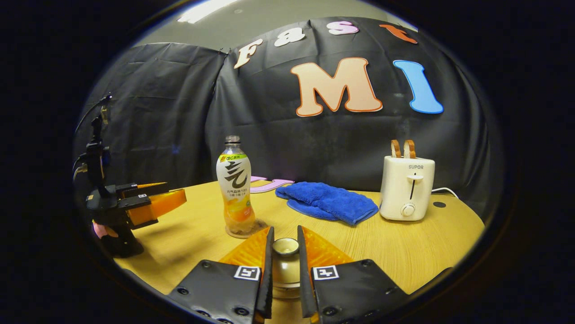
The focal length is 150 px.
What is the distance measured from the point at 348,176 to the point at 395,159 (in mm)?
348

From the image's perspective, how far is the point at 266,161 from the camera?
83.0cm

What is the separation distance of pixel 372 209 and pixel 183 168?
1225 millimetres

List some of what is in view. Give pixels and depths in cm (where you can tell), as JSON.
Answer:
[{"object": "cream teacup lid", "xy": [285, 246], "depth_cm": 11.3}, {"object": "wooden table", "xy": [418, 251]}, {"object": "blue cloth", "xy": [327, 201], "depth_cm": 40.9}, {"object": "white toaster", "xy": [406, 186], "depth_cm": 25.5}, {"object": "bottle", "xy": [236, 186], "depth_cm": 23.1}, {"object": "coaster", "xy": [258, 226], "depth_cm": 30.9}]

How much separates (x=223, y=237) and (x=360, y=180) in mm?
597

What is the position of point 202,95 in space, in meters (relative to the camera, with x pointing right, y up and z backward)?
(-0.728, 0.675, -0.925)

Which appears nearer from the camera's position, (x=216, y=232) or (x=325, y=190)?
(x=216, y=232)

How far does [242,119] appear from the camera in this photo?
0.84 m

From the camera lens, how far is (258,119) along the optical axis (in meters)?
0.79

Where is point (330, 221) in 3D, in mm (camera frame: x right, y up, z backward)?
(113, -169, -346)

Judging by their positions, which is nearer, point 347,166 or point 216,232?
point 216,232

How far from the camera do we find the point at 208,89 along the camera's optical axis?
94.2 centimetres

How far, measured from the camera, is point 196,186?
71.3 cm

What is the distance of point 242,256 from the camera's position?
0.262 feet

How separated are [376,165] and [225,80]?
1208mm

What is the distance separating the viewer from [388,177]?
0.31 meters

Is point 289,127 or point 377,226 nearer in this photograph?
point 377,226

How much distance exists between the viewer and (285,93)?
26.61 inches
